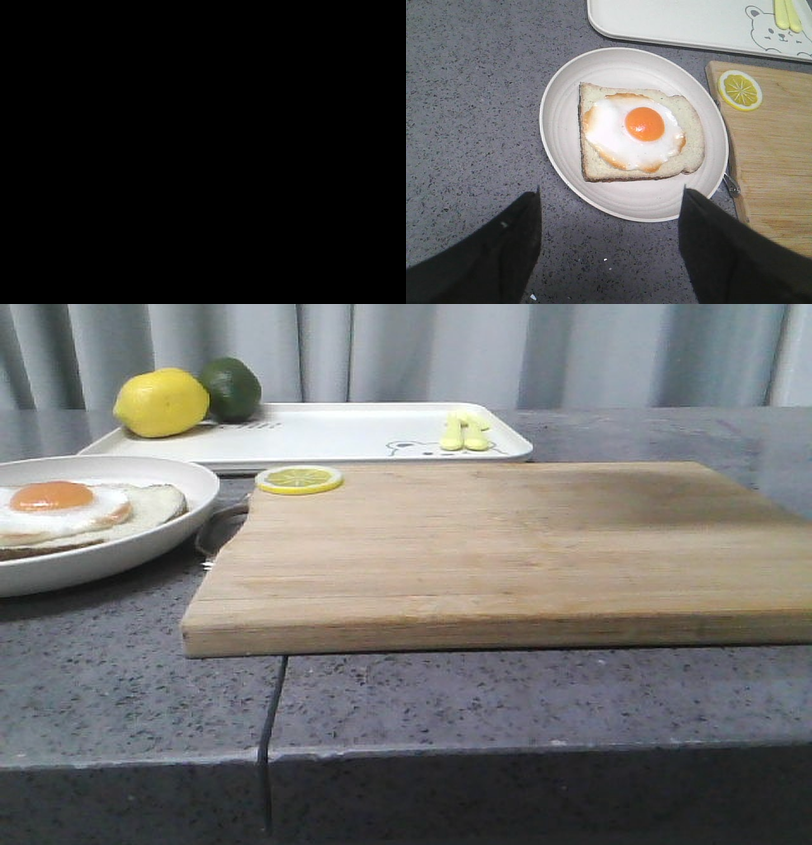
**Which is the far one, the spot at pixel column 556, row 267 or the sandwich at column 637, row 135?**
The sandwich at column 637, row 135.

**Which is the far one, the spot at pixel column 599, row 142 or the spot at pixel column 730, row 88?**
The spot at pixel column 730, row 88.

**Camera-to-spot at pixel column 646, row 239 range?**
29.1cm.

**How far is the plate at column 565, row 127 from where the picture was taken?**
32.2cm.

**Tell me the distance from the viewpoint to the spot at pixel column 418, row 32.**
33.4cm.

